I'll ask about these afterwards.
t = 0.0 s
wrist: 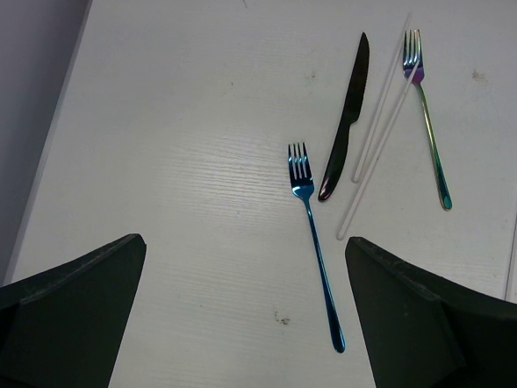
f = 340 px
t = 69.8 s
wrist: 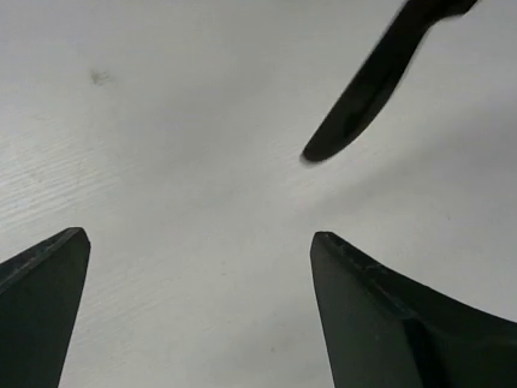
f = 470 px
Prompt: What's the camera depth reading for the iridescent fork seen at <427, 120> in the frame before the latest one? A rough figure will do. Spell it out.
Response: Three hundred eighty-five millimetres

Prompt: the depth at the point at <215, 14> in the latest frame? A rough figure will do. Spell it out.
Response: Three hundred eighty-one millimetres

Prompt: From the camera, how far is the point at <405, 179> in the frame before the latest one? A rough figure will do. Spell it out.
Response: Three hundred seventy millimetres

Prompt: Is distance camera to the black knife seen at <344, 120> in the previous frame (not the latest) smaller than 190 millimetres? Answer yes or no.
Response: No

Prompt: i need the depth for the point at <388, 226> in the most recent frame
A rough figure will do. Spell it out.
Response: Three hundred ninety-one millimetres

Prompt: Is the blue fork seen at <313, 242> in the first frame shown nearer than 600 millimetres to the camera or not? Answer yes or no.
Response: Yes

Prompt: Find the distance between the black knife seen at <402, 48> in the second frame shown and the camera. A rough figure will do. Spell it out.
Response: One hundred sixty-eight millimetres

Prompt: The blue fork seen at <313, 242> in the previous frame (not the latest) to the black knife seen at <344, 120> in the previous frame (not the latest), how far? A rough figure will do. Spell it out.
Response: One hundred forty-two millimetres

